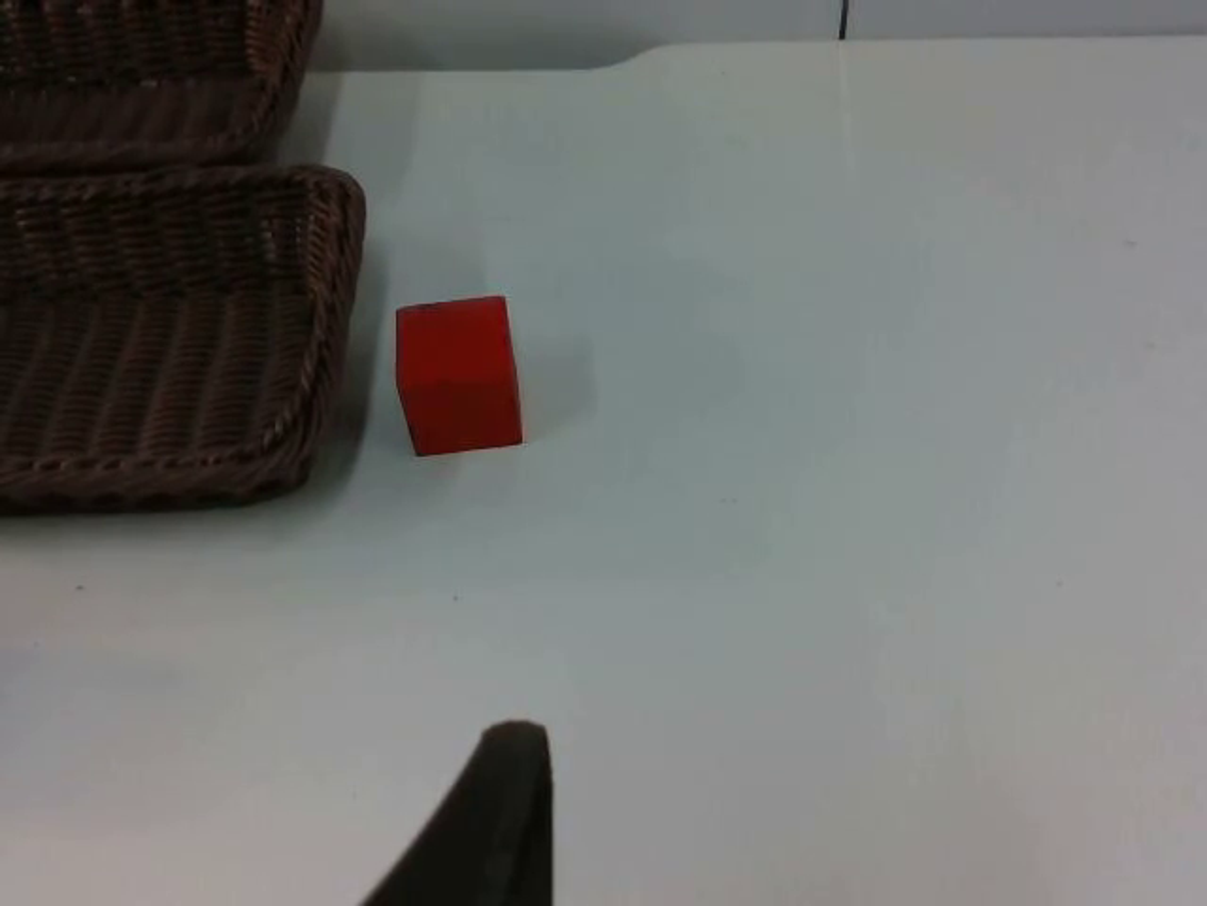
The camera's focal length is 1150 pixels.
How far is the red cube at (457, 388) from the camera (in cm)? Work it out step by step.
Physical span ~ 6.5 cm
Opposite edges: (448, 303), (465, 450)
Span in pixels = sqrt((465 - 448)**2 + (450 - 303)**2) = 148 px
Distance from the camera = focal length * physical span / span in pixels = 1150 * 6.5 / 148 = 50.5 cm
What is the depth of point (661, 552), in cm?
47.7
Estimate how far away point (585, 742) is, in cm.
42.4
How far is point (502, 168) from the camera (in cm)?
65.3
